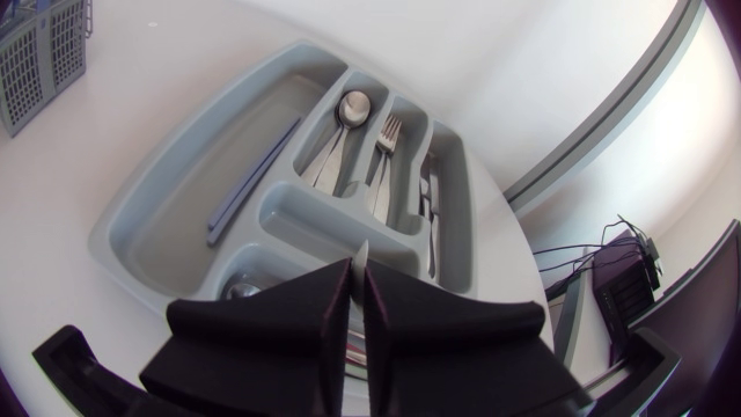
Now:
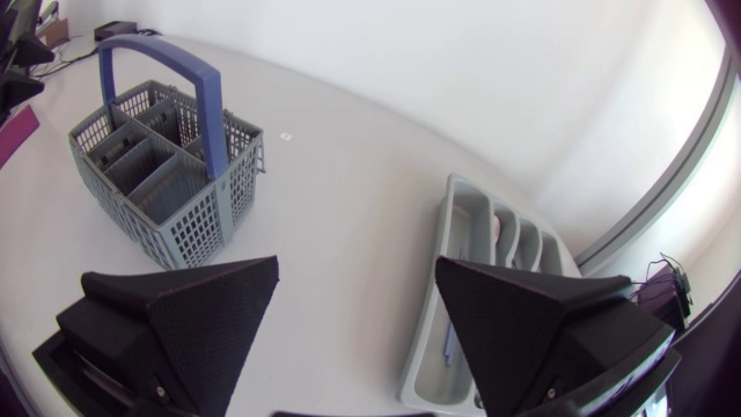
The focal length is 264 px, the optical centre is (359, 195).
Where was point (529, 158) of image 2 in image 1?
[440, 72]
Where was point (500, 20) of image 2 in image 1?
out of view
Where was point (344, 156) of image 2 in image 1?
[197, 36]
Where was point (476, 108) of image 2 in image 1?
[371, 11]
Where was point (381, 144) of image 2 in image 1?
[247, 33]
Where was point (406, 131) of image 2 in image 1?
[287, 31]
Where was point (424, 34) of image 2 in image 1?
out of view
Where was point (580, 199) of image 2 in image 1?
[512, 134]
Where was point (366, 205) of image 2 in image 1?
[191, 65]
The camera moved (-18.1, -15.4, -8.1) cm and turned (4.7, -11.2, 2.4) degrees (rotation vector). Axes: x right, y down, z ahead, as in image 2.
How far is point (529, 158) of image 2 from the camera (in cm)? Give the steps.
Same point in image 1: (440, 72)
Lens distortion: too large to triangulate
Depth ≈ 61.3 cm
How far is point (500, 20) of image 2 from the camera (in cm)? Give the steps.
Same point in image 1: out of view, so can't triangulate
Depth ≈ 42.4 cm
